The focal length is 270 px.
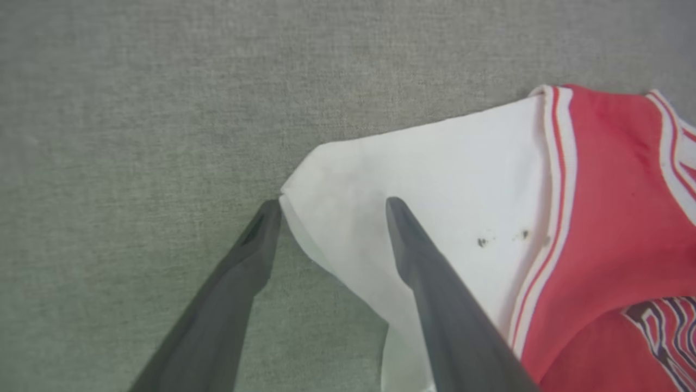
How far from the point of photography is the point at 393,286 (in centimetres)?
12.0

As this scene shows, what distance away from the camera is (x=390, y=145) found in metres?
0.12

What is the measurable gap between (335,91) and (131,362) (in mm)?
142

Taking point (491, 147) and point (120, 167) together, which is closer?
point (120, 167)

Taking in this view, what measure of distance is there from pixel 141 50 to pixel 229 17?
37 mm

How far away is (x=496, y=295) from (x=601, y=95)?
0.389 feet

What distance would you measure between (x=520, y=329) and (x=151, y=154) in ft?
0.61

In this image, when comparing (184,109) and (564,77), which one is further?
(564,77)

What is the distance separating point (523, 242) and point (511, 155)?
4.3 cm

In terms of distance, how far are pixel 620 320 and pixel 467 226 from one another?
4.45 inches

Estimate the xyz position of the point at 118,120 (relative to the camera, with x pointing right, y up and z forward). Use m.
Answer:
(-0.089, 0.027, 0.101)

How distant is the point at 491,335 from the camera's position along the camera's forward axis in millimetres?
56

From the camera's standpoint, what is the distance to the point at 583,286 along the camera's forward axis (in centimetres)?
13.7

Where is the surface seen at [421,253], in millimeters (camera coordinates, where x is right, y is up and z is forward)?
(22, -19, 78)

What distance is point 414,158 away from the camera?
0.12 metres

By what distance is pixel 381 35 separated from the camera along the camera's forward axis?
11.7cm

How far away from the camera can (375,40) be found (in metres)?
0.12

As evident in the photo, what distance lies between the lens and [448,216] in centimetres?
12.2

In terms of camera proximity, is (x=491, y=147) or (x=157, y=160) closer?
(x=157, y=160)

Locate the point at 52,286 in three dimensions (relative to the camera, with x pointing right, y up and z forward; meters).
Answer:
(-0.116, -0.039, 0.099)

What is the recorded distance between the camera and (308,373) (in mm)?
120
